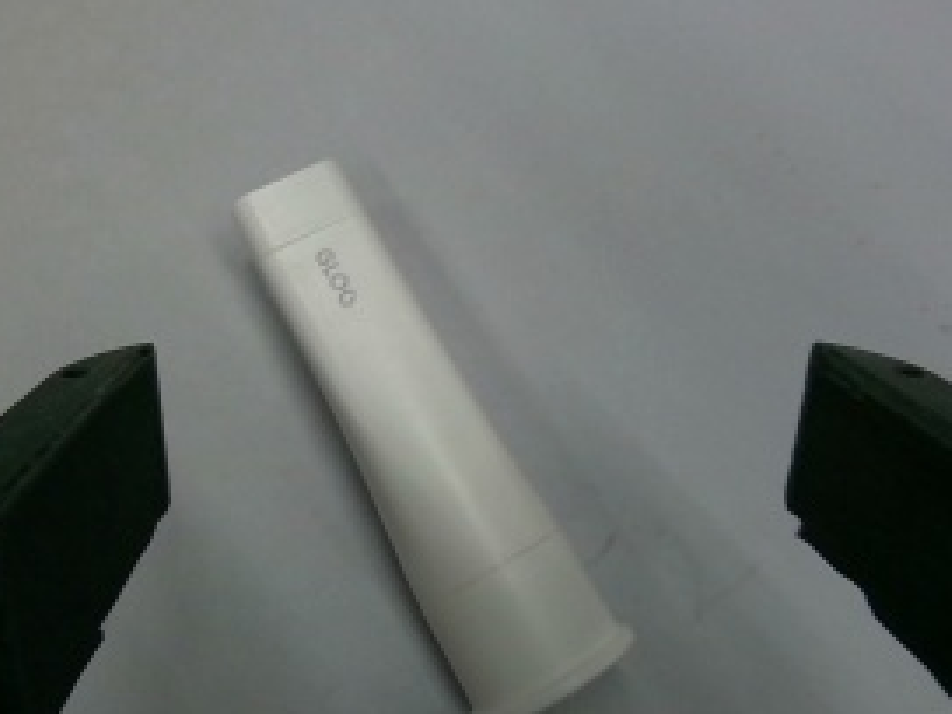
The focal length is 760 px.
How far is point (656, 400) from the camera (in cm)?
13.8
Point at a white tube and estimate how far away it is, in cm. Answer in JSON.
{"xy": [425, 435], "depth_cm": 12.5}
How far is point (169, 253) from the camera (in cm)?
14.2
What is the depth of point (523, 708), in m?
0.114
